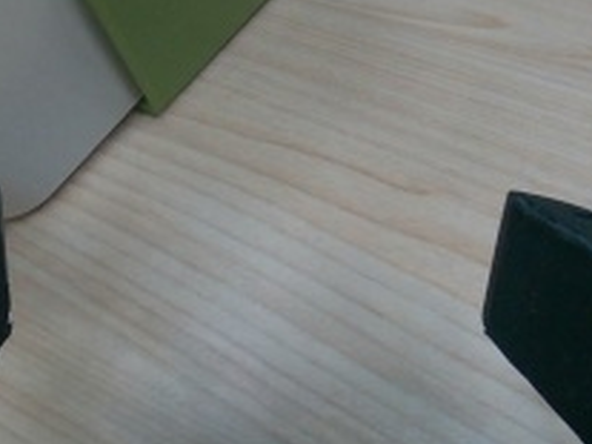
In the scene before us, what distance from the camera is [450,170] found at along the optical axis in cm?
19.1

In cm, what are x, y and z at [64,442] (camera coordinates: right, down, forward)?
(-4.9, 4.6, 12.6)

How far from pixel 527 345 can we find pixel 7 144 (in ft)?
0.357

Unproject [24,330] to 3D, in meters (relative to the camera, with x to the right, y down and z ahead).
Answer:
(-0.064, 0.026, 0.139)

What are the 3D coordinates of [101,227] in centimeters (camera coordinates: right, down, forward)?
(-5.2, 0.2, 16.0)

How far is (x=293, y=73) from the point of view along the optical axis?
20.9 cm

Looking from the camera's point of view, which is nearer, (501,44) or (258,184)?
(258,184)

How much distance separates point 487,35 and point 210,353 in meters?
0.160

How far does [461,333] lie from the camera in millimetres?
158

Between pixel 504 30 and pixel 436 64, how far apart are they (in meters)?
0.036

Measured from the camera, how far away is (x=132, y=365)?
0.455 feet

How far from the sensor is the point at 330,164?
0.186m

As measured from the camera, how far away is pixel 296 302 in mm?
156

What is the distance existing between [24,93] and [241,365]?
0.078 m

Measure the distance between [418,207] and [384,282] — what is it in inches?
1.11

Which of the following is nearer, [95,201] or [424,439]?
[424,439]

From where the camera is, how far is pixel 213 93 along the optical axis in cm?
19.8

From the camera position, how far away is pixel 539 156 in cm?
20.0

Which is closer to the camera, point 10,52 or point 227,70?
point 10,52

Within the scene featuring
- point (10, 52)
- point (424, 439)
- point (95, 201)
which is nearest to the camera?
point (10, 52)

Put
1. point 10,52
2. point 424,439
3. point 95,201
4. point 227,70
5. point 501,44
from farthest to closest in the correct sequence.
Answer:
point 501,44 → point 227,70 → point 95,201 → point 424,439 → point 10,52

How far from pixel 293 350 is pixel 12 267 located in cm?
7.2

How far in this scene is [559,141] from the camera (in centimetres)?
20.5
